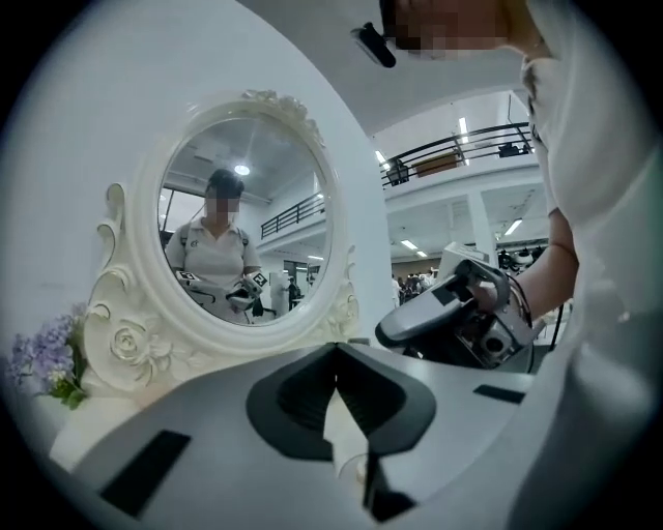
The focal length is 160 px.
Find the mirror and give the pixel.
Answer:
(243, 232)

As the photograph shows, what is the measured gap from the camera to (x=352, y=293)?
1.721 feet

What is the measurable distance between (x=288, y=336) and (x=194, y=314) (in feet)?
0.61

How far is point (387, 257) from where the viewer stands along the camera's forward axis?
0.92 m

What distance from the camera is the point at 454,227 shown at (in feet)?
11.50

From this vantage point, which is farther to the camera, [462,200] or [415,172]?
[415,172]

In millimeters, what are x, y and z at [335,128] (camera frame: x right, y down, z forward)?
(9, -612, 579)

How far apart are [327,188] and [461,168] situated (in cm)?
299.2

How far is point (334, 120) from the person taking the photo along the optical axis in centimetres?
58.6

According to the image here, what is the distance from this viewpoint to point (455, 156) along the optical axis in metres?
2.29

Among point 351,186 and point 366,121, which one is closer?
point 351,186

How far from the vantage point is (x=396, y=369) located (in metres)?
0.06

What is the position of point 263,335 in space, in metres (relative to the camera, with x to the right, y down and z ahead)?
(-0.133, 0.140, 0.269)

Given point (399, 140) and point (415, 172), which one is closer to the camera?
point (415, 172)

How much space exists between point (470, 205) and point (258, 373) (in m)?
3.07

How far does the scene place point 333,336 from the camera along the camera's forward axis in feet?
1.41

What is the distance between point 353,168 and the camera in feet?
2.21

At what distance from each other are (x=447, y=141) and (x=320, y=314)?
4.08 m
